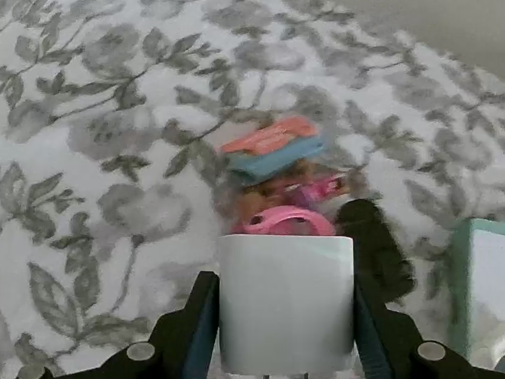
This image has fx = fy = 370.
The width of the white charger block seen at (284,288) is 40 mm.
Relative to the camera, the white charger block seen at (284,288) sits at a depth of 106 mm.
